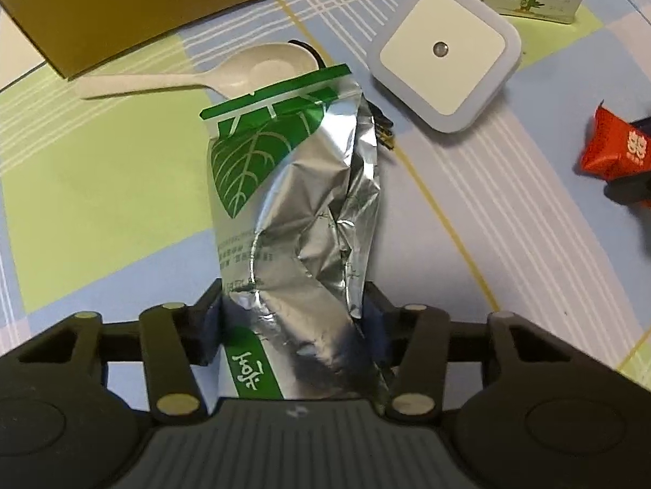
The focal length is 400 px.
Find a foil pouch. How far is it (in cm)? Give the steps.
Pixel: (293, 180)
Endpoints: (217, 245), (374, 229)
Apparent size = √((374 - 217)² + (245 - 229)²) = 158 px
Actual size ≈ 5.6 cm
Distance = focal length · actual size / apparent size = 400 · 5.6 / 158 = 14.2 cm
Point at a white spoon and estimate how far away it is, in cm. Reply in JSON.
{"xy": [254, 68], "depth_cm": 20.7}
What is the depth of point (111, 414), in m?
0.054
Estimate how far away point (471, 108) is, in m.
0.172
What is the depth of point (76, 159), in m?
0.208
